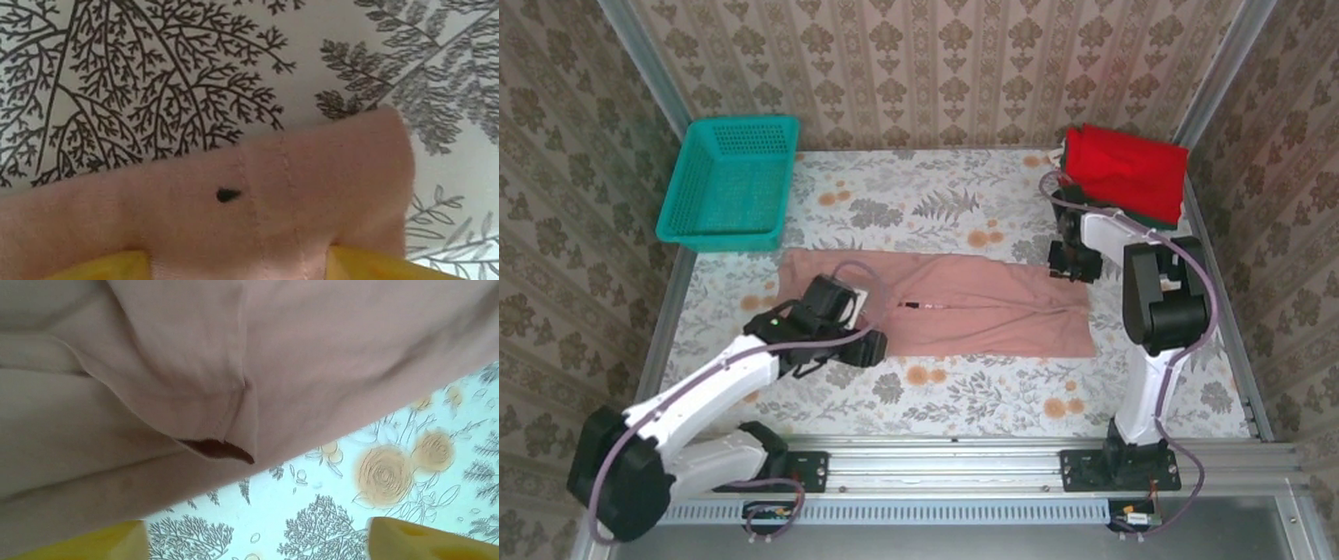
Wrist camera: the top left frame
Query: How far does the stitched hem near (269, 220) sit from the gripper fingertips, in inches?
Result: 0.5
